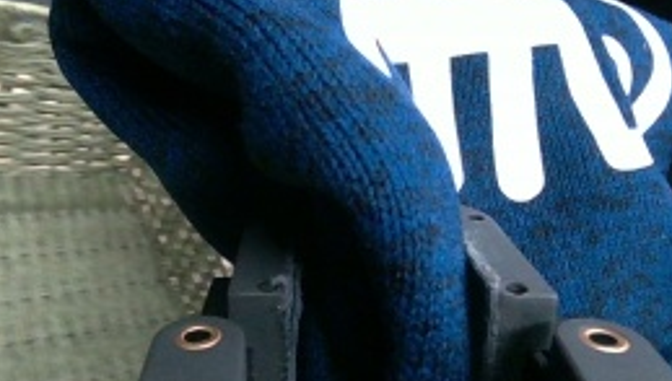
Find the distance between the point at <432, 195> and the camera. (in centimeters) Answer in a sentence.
The depth of the point at <432, 195> is 7.9 cm.
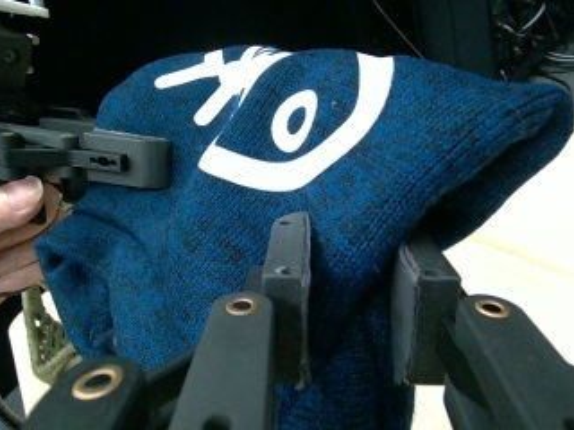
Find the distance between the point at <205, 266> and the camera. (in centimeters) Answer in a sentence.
The depth of the point at <205, 266> is 11.6 cm.
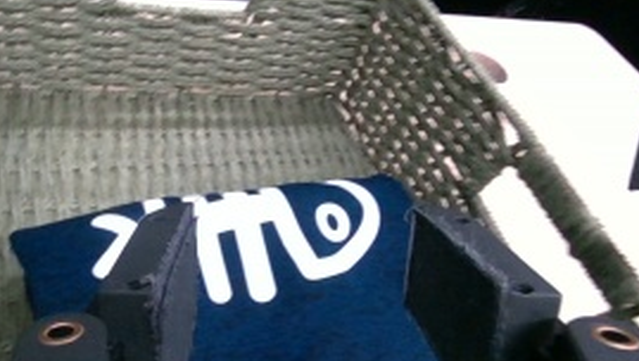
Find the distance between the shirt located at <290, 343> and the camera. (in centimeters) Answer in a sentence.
The depth of the shirt located at <290, 343> is 21.4 cm.
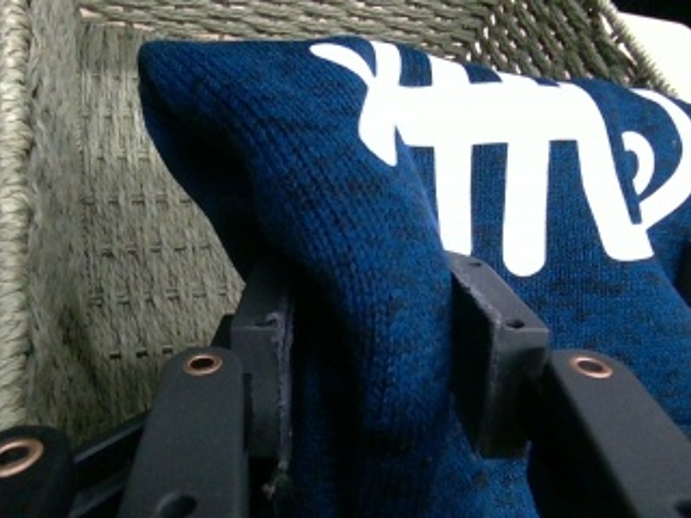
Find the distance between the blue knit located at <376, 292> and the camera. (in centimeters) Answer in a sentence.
The depth of the blue knit located at <376, 292> is 7.8 cm.
